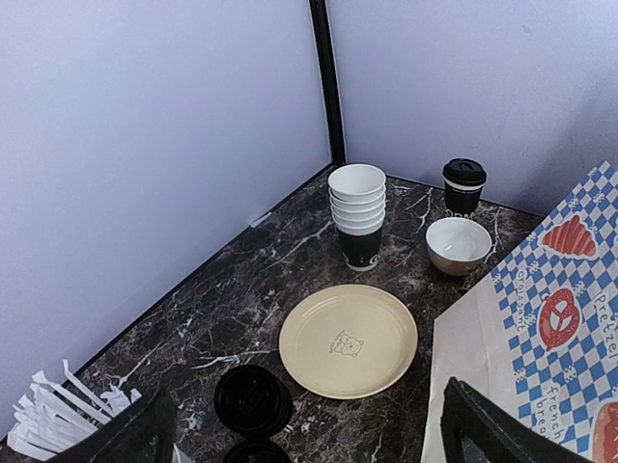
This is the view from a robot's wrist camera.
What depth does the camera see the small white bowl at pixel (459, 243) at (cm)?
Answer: Roughly 56 cm.
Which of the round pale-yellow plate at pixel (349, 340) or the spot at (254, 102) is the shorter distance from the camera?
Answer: The round pale-yellow plate at pixel (349, 340) is nearer the lens.
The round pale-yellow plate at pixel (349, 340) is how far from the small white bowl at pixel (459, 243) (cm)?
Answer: Straight line: 27 cm.
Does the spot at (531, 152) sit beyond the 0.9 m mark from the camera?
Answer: no
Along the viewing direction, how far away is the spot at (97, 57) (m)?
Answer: The depth is 0.40 m.
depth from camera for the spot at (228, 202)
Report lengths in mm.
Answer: Maybe 704 mm.
